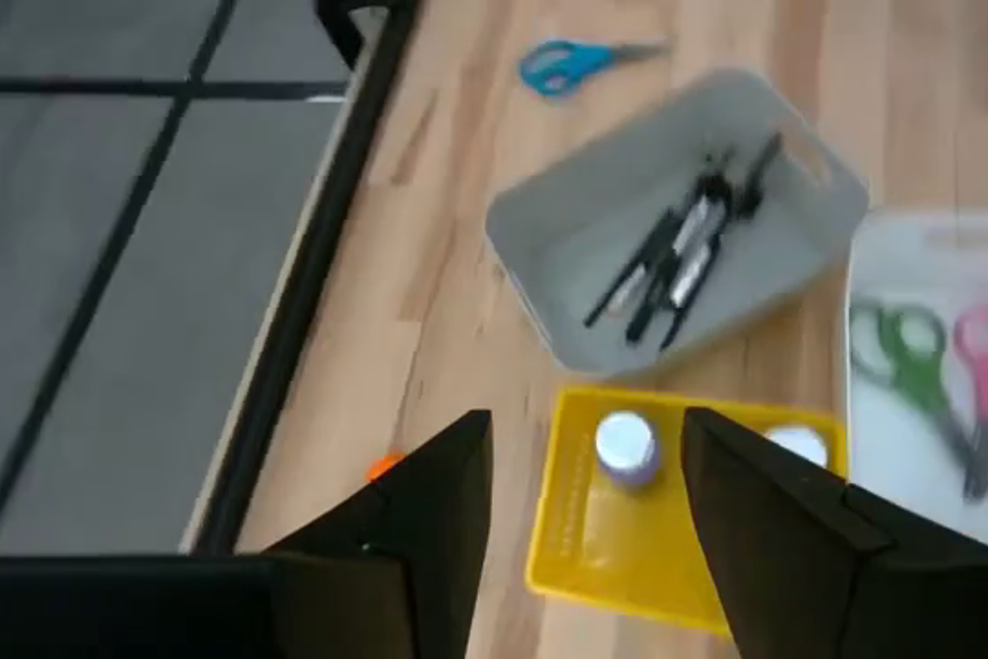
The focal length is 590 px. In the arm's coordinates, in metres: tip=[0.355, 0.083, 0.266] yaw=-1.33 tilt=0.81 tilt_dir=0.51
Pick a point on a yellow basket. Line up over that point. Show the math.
Yellow basket: at (617, 559)
Spot straight below the gripper: (683, 552)
Gap right in the image ≈ -0.040 m
Gap up in the image ≈ -0.003 m
Image right, in the arm's axes = (cos(yaw), sin(yaw)) = (cos(-1.33), sin(-1.33)) = (0.238, -0.971)
Image up, in the arm's axes = (-sin(yaw), cos(yaw)) = (0.971, 0.238)
Move = gap right × image right + gap up × image up = -0.040 × (0.238, -0.971) + (-0.003) × (0.971, 0.238) = (-0.012, 0.038) m
Target = tip + move = (0.355, 0.083) + (-0.012, 0.038) = (0.343, 0.121) m
Length of the move = √((-0.012)² + 0.038²) = 0.040 m
Lined up already (within 0.02 m)? 0.040 ≥ 0.02, so no
